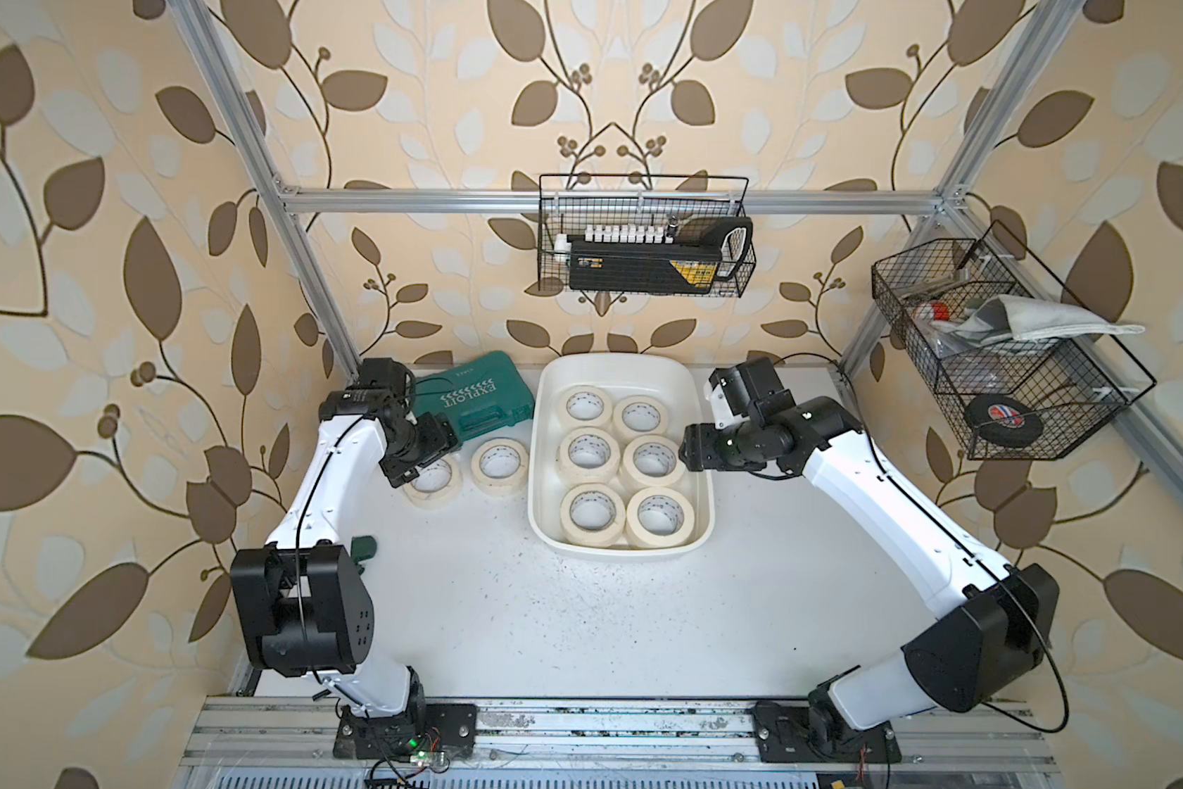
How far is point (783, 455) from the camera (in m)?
0.578
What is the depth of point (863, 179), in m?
0.922
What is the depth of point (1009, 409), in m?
0.735
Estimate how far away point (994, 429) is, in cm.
71.3
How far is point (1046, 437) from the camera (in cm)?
71.0
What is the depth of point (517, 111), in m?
0.838
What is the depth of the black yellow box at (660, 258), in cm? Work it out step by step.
Real size ≈ 11.7 cm
Endpoints: (660, 223), (660, 293)
Size in the image = 293 - 223 = 70 px
Focal length ≈ 520 px
Distance = focal length · real size / size in the image = 520 · 11.7 / 70 = 86.9 cm
